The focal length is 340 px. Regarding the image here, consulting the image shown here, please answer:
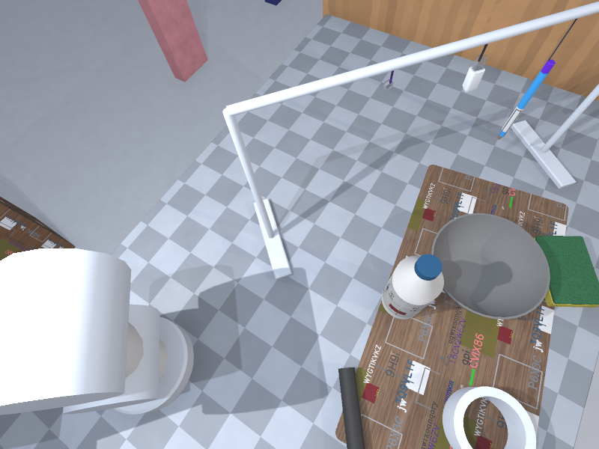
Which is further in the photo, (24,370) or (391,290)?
(391,290)

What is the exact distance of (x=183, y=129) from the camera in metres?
1.888

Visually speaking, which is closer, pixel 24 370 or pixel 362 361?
pixel 24 370

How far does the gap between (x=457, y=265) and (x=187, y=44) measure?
6.445ft

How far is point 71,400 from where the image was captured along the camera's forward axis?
0.280 meters

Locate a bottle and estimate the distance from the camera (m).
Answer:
(412, 286), 0.435 m

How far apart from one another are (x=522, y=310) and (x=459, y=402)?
0.167m

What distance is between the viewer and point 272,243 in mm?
612

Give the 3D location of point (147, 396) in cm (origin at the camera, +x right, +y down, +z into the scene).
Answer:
(-18.7, 21.2, 41.9)

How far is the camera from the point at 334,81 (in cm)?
34.7

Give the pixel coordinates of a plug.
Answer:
(475, 74)

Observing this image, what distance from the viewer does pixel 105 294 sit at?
0.295 metres

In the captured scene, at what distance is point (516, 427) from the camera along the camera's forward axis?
17.89 inches

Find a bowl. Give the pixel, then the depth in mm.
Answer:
[491,266], 575 mm

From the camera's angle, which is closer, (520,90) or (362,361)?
(362,361)

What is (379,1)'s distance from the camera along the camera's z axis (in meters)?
0.804

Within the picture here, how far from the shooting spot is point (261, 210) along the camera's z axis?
522 millimetres

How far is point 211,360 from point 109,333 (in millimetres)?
286

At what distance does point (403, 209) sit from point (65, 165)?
1905mm

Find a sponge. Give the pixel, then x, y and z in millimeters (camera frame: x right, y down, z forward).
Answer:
(569, 272), at (429, 77, 541)

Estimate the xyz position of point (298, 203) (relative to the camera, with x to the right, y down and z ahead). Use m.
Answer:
(-0.002, -0.041, 0.659)
